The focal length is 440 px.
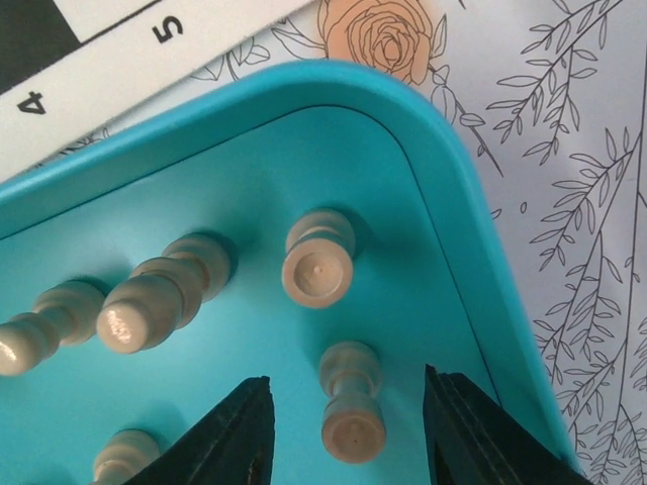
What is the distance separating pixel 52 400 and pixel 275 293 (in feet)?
0.22

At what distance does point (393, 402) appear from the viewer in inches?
4.68

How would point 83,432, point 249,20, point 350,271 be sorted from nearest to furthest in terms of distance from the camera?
point 350,271, point 249,20, point 83,432

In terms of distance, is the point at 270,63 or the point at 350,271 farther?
the point at 270,63

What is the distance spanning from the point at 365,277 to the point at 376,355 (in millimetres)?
22

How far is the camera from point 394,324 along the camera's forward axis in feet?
0.37

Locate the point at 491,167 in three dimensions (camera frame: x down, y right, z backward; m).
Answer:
(-0.019, 0.043, -0.108)

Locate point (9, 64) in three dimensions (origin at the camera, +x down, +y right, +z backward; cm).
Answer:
(-4.2, -7.3, -10.5)

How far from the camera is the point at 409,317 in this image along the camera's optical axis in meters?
0.11

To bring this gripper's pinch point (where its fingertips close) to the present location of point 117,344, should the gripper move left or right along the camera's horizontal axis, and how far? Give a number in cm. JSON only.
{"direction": "left", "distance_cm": 4.4}

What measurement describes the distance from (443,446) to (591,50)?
99mm

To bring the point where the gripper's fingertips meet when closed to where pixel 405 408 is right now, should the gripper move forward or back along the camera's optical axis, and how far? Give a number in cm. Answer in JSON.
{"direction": "forward", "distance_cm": 2.4}

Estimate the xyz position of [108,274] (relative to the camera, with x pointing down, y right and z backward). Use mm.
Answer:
(8, -55, -113)

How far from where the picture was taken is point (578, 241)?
0.11 metres

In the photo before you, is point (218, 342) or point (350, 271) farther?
point (218, 342)

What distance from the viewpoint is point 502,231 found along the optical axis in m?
0.11

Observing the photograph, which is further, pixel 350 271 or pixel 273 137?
pixel 273 137

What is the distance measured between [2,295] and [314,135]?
0.09m

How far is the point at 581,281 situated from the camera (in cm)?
11.4

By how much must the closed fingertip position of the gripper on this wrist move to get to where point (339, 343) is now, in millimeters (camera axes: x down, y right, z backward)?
(-8, -4, -20)

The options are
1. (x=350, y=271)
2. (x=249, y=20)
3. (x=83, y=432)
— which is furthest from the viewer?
(x=83, y=432)

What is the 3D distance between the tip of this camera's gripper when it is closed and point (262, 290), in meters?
0.04

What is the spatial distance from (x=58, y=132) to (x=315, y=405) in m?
0.10

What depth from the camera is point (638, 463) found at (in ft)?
0.41

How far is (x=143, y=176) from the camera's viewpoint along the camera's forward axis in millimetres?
105

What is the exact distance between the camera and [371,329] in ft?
0.38
